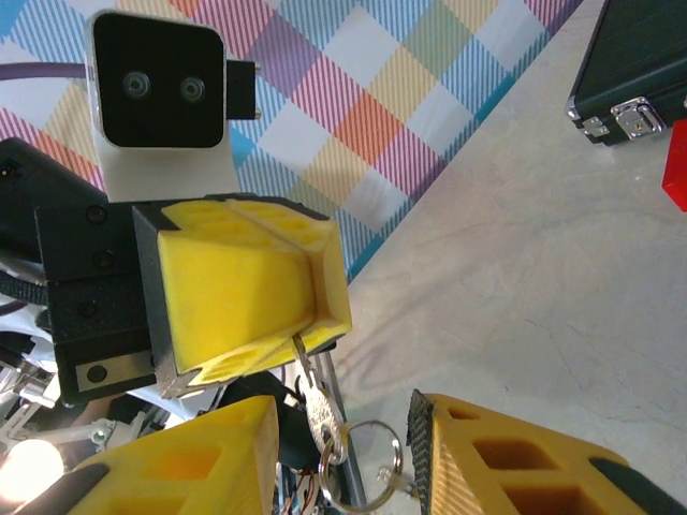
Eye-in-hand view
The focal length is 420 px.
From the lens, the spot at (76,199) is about 19.8cm away.
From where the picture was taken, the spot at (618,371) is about 28.2cm away.
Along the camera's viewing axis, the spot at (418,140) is 72.3cm out.
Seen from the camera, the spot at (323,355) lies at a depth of 64.0cm.
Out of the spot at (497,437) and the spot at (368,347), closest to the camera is the spot at (497,437).
